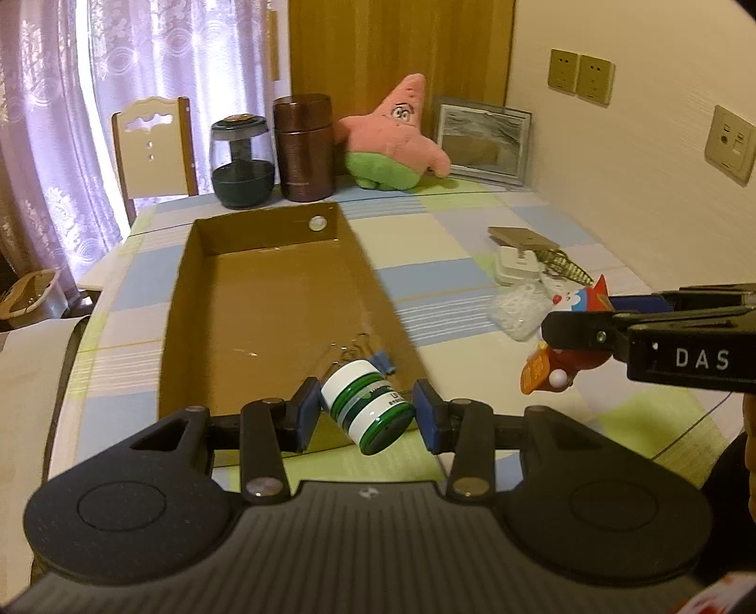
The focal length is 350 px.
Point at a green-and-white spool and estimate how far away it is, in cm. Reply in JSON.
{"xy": [366, 405], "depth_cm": 13.3}
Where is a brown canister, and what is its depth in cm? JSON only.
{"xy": [300, 118], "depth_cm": 54.4}
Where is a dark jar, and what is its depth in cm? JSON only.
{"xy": [242, 165], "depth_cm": 57.5}
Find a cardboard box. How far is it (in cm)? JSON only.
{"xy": [266, 291], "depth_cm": 43.1}
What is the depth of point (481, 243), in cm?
52.9
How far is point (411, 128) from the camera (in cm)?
60.4
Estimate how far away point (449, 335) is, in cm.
38.3
